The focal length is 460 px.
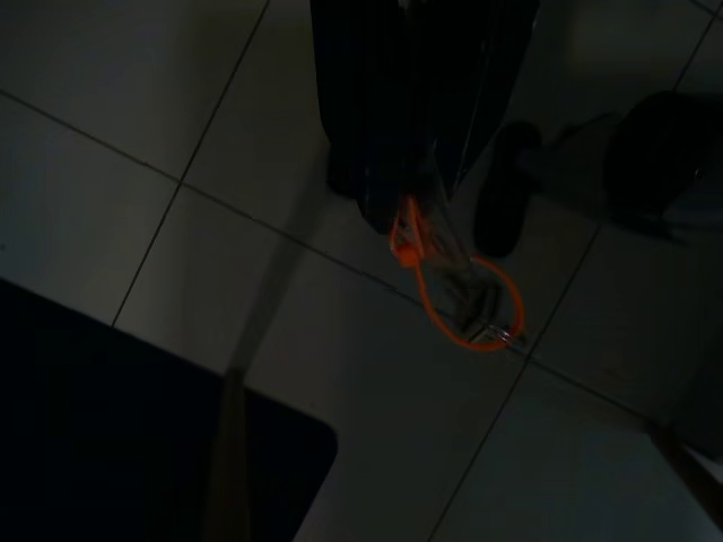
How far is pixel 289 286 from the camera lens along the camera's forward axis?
702 millimetres

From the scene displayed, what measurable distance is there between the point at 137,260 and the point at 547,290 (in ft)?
2.063

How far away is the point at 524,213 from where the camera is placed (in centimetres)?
69.8

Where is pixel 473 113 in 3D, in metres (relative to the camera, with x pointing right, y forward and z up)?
(0.018, 0.072, 0.024)

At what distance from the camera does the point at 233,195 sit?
72.7 centimetres

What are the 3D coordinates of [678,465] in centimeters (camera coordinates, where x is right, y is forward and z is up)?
(44.5, 64.1, -28.1)

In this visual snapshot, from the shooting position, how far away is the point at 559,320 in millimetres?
699

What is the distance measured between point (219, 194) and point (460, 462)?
0.558 m

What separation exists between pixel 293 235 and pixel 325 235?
0.051 m

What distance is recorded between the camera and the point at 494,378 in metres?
0.695

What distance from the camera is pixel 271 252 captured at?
2.332 ft

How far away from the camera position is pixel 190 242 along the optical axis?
2.346 ft

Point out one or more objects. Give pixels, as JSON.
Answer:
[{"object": "keys", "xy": [469, 298]}]

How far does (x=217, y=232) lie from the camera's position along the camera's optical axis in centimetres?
71.8

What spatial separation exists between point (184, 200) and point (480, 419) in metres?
0.573
